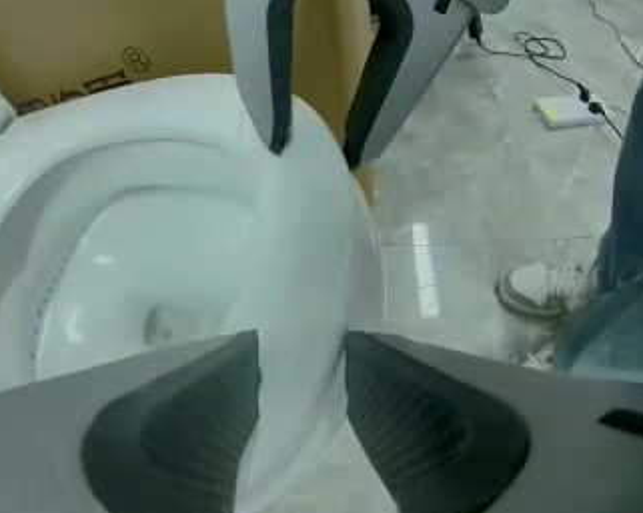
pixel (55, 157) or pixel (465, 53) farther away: pixel (465, 53)
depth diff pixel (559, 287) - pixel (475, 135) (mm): -235
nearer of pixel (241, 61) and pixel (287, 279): pixel (241, 61)
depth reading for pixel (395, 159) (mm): 729
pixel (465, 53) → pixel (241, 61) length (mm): 1148
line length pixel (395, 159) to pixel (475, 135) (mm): 244
